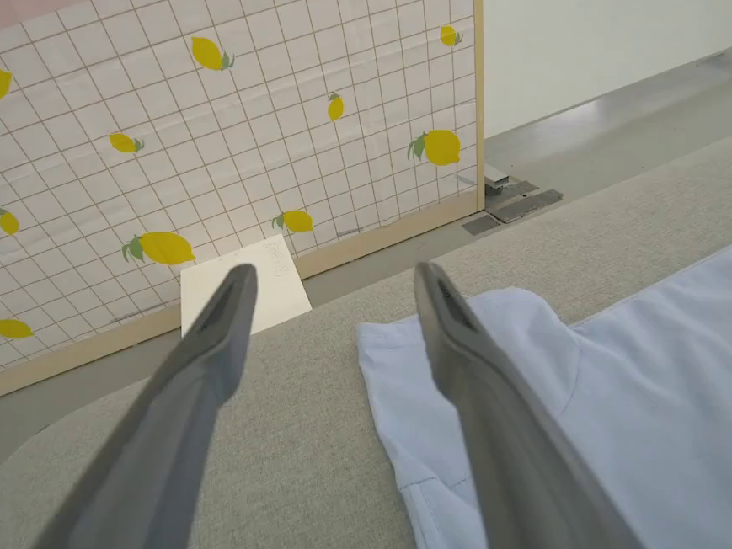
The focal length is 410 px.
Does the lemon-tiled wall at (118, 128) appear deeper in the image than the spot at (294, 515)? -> yes
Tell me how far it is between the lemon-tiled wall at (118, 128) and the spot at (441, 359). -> ~705mm
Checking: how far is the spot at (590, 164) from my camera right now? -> ~1098mm
